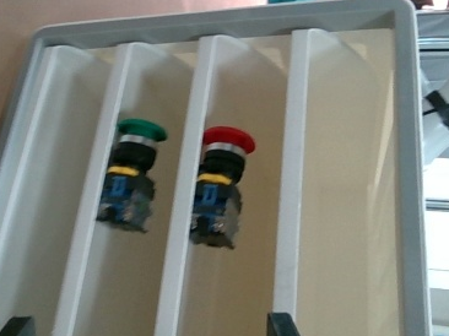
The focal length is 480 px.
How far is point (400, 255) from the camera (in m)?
0.252
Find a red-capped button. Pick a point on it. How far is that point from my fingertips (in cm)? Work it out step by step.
Where the fingertips would meet: at (153, 332), depth ~ 16.4 cm
Red-capped button: at (216, 190), depth ~ 30.1 cm
Ahead = object depth - fingertip depth = 30.1 - 16.4 = 13.7 cm
Right of the fingertips ~ 3.2 cm
Down from the fingertips ~ -3.8 cm
Distance = sqrt(ahead**2 + right**2 + down**2) = sqrt(13.7**2 + 3.2**2 + (-3.8)**2) = 14.6 cm
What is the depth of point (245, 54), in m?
0.339
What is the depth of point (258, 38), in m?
0.335
